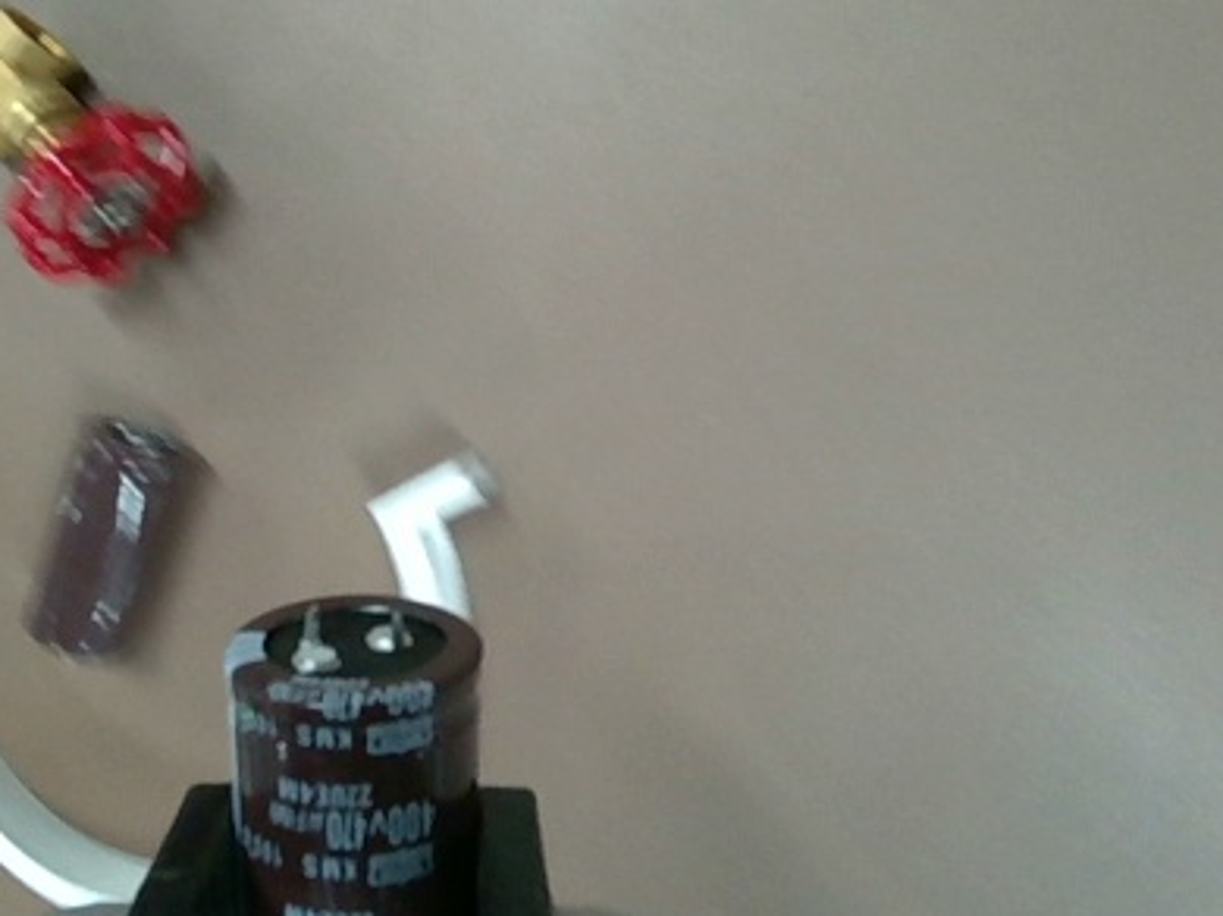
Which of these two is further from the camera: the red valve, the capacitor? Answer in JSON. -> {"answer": "red valve"}
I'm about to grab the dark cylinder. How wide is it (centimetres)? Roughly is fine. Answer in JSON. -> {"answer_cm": 3}
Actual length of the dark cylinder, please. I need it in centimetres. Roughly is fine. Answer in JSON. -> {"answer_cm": 7}
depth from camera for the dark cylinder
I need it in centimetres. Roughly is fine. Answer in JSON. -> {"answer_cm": 33}
